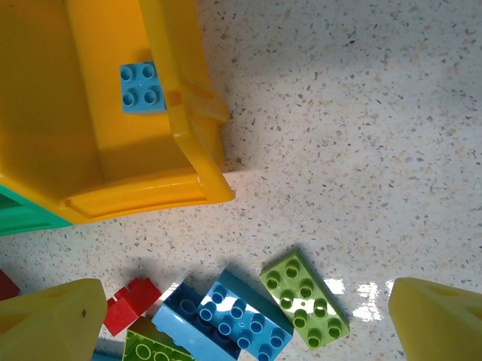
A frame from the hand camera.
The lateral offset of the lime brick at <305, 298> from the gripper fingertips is four centimetres right.
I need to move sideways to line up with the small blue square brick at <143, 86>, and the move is seven centimetres left.
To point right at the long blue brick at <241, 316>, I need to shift zero centimetres left and nine centimetres down.
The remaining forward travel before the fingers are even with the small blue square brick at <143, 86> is thirteen centimetres.
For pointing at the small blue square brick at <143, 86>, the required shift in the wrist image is up.
